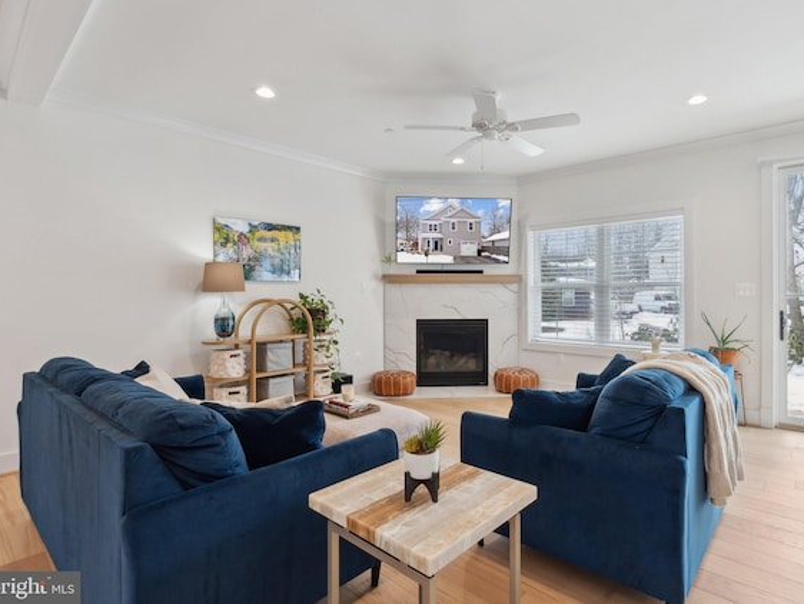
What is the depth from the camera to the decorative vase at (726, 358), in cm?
403.5
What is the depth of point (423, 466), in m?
1.376
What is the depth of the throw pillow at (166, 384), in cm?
223.6
